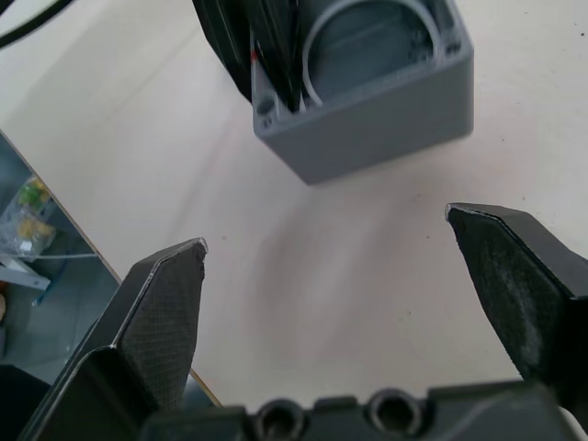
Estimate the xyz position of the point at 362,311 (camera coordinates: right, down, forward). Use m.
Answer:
(0.026, 0.035, 0.134)

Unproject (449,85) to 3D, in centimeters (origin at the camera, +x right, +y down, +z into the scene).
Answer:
(4.5, -3.8, 10.3)

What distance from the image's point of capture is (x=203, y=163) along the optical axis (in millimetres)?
196

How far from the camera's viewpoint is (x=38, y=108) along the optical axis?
27.7 cm

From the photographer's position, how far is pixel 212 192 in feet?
0.606

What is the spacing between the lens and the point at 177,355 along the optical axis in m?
0.076

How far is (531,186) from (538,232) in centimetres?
7.2

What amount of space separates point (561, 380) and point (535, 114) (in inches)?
4.62

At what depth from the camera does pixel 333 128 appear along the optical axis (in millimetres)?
120

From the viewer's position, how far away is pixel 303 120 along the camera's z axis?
0.380 ft

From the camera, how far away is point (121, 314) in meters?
0.064

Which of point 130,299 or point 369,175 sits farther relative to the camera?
point 369,175

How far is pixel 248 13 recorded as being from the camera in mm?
118

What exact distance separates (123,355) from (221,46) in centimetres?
11.6

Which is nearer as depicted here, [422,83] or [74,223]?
[422,83]

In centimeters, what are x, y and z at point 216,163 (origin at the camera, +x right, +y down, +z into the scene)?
(-4.2, -2.9, 19.2)

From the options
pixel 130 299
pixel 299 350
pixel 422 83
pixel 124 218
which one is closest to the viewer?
pixel 130 299

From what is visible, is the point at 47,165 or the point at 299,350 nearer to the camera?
the point at 299,350

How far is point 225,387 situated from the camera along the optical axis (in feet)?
0.461

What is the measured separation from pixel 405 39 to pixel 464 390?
11.3 centimetres

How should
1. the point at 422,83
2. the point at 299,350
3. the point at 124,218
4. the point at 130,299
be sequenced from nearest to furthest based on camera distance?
1. the point at 130,299
2. the point at 422,83
3. the point at 299,350
4. the point at 124,218

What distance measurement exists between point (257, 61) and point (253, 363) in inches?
4.46

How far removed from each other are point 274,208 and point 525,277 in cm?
11.4
